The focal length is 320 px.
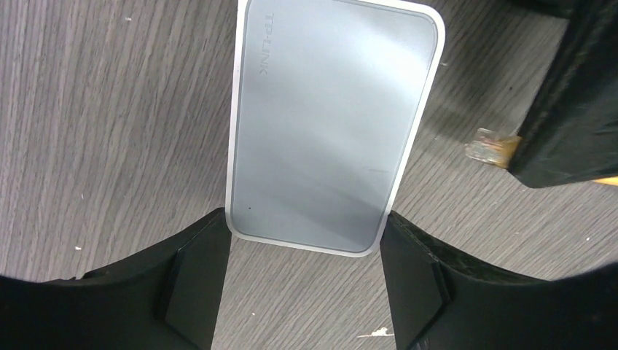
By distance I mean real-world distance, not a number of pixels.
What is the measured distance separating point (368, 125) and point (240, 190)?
57 mm

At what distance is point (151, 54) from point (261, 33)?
0.055 meters

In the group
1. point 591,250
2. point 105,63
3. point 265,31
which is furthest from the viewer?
point 591,250

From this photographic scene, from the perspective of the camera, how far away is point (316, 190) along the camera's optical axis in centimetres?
12.9

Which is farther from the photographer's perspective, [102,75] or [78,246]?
[78,246]

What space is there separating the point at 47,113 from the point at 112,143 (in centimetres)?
3.0

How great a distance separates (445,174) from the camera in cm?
15.2

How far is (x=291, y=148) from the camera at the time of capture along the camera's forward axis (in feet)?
0.399

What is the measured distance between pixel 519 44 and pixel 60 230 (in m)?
0.238

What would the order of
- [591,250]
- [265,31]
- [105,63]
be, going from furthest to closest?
[591,250] → [105,63] → [265,31]

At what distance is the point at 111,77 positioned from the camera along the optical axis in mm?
133

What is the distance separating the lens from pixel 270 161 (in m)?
0.124

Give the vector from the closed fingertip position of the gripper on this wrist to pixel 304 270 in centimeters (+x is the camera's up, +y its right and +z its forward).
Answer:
(-3.6, 0.1, 3.1)

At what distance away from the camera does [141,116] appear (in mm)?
140

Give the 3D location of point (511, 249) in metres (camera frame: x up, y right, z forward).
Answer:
(-0.041, 0.112, 0.173)

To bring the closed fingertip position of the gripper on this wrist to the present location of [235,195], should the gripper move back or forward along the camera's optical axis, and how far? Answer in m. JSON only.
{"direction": "back", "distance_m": 0.018}

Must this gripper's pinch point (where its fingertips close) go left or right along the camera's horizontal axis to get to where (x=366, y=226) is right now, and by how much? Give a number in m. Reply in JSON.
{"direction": "right", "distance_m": 0.028}

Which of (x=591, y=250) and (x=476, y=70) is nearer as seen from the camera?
(x=476, y=70)

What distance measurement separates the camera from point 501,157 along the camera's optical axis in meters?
0.115

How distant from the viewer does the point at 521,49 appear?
0.126 meters

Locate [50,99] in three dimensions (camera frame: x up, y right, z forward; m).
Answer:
(0.033, -0.114, 0.137)

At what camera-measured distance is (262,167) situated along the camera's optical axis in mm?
125

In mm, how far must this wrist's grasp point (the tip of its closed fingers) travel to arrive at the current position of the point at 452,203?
77

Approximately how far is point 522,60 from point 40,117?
21.1cm

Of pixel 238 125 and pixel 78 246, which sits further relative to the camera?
pixel 78 246

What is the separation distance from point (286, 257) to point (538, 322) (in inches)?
5.44

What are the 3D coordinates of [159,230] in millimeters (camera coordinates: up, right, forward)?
(-29, -80, 168)
